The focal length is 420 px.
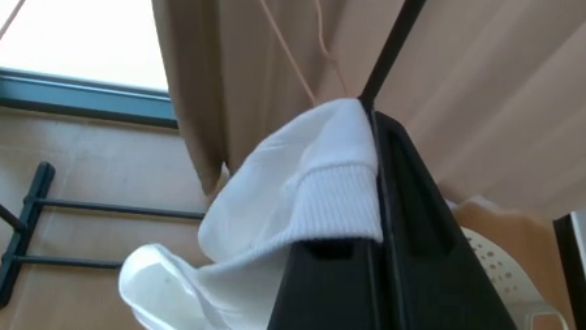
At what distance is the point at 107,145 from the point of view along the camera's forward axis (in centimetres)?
142.3

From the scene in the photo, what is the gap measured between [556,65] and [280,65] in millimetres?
541

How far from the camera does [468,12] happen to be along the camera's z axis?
0.65m

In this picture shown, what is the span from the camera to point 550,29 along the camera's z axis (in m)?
0.67

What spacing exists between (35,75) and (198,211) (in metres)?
0.69

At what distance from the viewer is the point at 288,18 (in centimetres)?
75.4

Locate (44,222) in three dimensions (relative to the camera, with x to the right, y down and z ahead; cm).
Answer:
(-71.5, 16.5, 130.0)

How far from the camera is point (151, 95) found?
1.44m

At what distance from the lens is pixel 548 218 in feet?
4.75

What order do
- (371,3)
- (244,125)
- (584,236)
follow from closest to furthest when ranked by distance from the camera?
(371,3)
(244,125)
(584,236)

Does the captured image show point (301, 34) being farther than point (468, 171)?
No

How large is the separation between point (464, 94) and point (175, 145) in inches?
37.54

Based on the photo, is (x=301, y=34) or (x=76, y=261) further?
(x=76, y=261)

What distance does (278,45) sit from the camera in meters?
0.84

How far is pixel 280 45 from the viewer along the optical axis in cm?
83.8

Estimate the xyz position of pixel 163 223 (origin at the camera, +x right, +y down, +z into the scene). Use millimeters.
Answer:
(-387, 178, 1335)

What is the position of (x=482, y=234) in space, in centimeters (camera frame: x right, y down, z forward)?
(66.8, 24.4, 144.1)

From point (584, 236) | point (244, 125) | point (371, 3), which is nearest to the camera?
point (371, 3)

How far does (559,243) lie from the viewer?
1432mm

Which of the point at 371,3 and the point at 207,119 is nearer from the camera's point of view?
the point at 371,3

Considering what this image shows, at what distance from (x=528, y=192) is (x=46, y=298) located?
1.45m

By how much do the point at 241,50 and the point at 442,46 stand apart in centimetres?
37.5

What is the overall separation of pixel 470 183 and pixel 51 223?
1.26 metres
